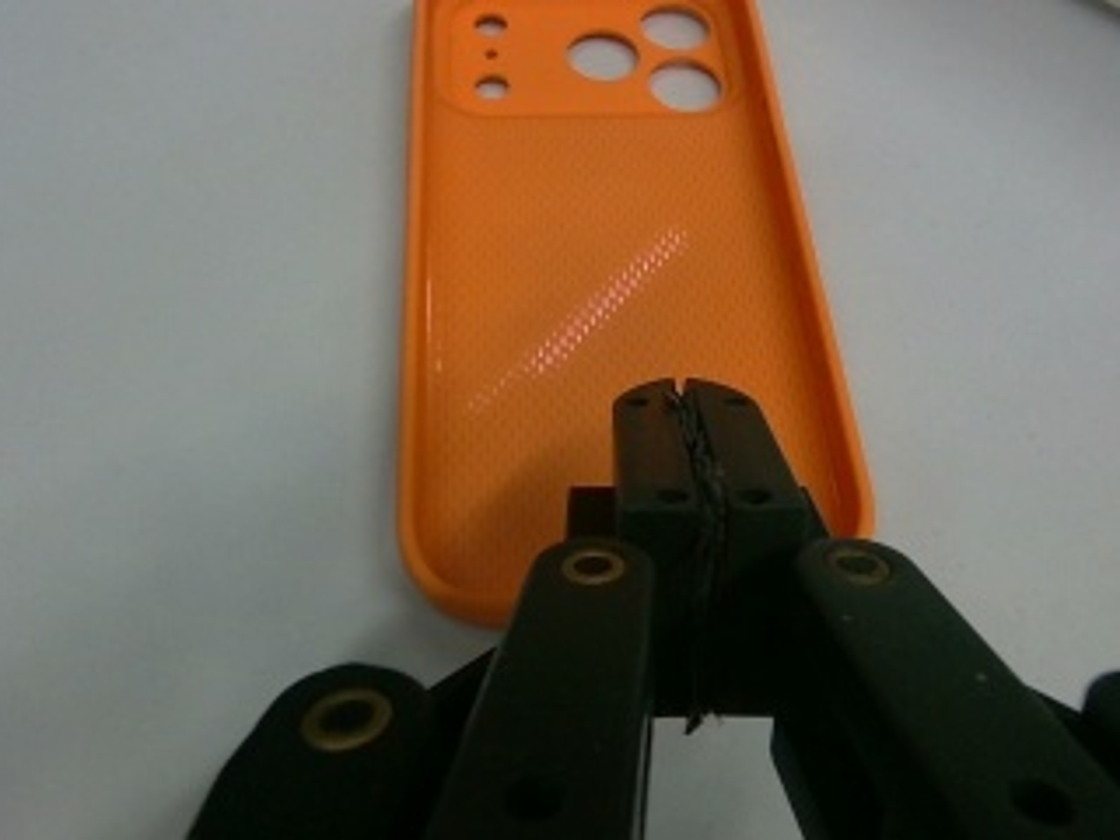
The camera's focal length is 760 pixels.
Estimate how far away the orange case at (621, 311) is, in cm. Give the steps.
Real size ≈ 7.7 cm
Opposite edges: (407, 311), (824, 311)
Size in pixels = 824 − 407 = 417 px
Distance = focal length × real size / size in pixels = 760 × 7.7 / 417 = 14.0 cm
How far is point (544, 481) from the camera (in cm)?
12.9
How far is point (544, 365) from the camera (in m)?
0.14
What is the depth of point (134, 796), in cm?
10.6
